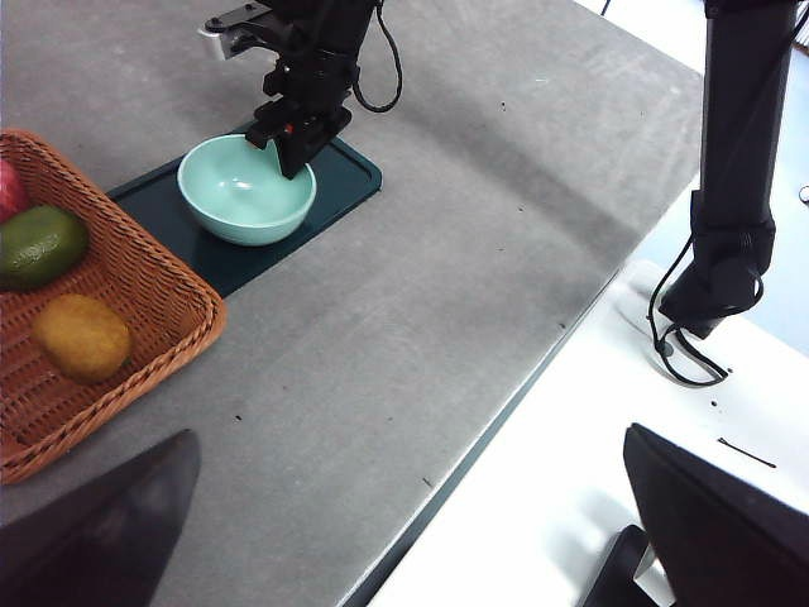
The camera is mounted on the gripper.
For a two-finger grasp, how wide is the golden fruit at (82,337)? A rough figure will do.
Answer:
Best guess: 7 cm.
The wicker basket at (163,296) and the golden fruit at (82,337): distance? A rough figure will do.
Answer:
My estimate is 7 cm.
